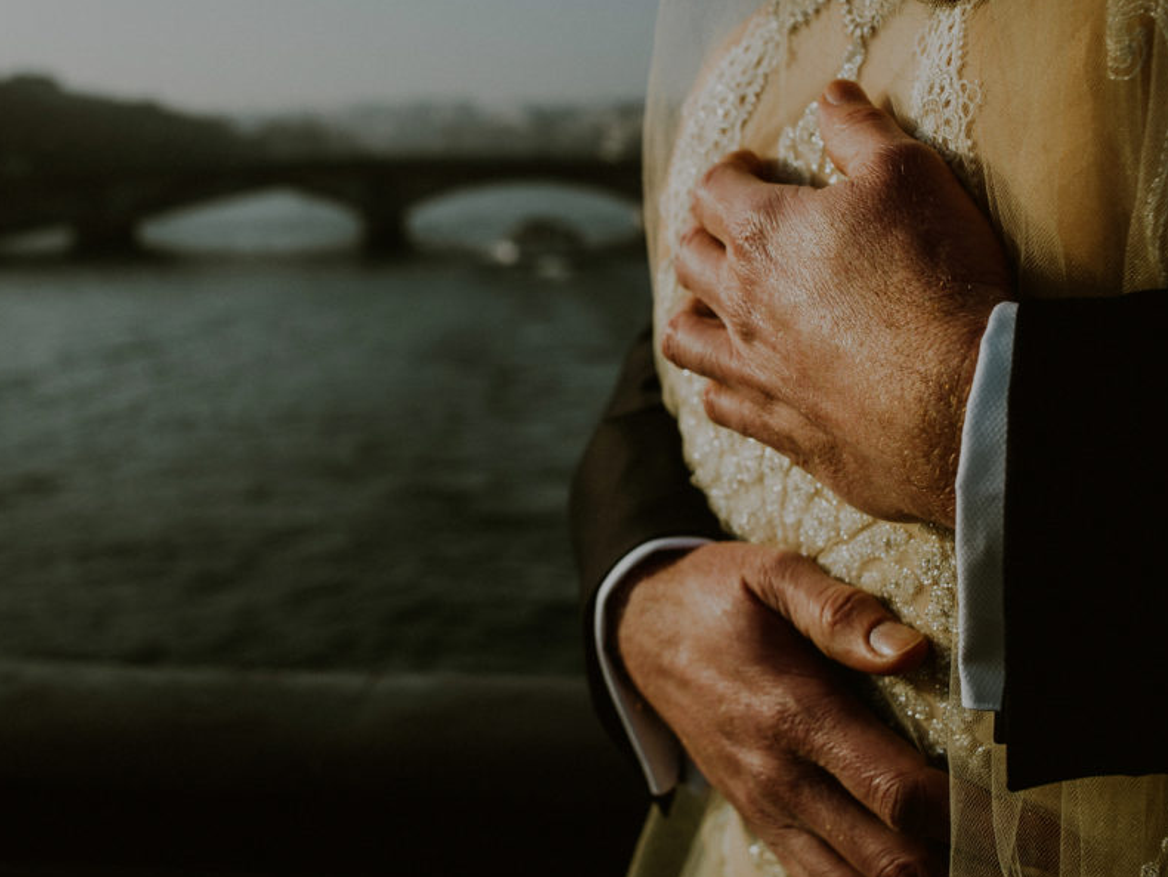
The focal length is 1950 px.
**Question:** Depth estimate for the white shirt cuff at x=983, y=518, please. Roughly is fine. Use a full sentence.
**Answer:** Relative to the camera, the white shirt cuff at x=983, y=518 sits at a depth of 0.51 m.

